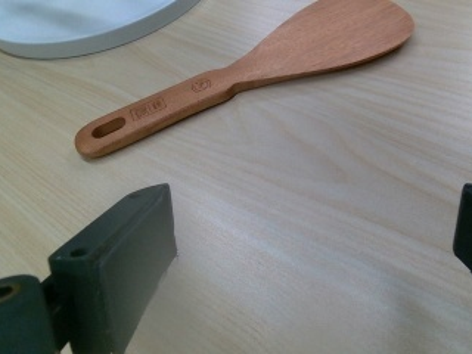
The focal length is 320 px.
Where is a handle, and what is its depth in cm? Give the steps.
Position in the image: (129, 124)
Endpoints: (77, 147), (234, 77)
Apparent size = √((234 − 77)² + (147 − 77)²) = 172 px
Real size ≈ 9.5 cm
Distance = focal length × real size / apparent size = 320 × 9.5 / 172 = 17.7 cm
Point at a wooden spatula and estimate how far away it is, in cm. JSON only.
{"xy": [341, 33], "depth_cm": 20.7}
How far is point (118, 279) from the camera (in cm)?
6.6
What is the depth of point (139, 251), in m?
0.07
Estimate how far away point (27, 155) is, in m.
0.18
